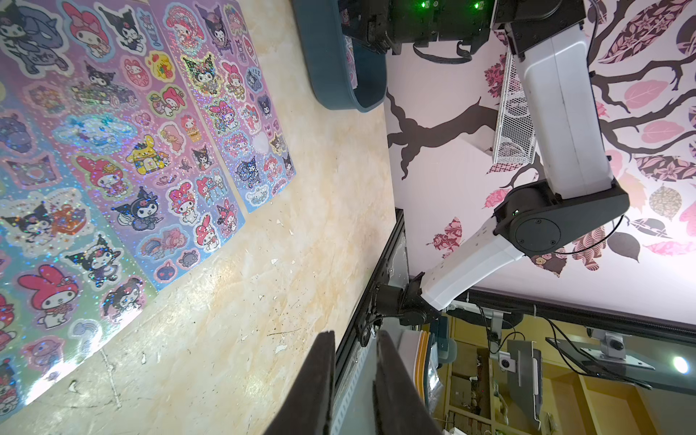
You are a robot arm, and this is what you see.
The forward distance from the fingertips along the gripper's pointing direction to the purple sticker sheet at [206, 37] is 6.9 inches.
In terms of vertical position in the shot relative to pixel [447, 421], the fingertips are further up.
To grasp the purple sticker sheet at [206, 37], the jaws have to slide left.
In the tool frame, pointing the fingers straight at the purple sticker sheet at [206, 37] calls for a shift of 4.6 inches to the left and 4.6 inches up.
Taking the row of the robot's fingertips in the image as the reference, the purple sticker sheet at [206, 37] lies above it.
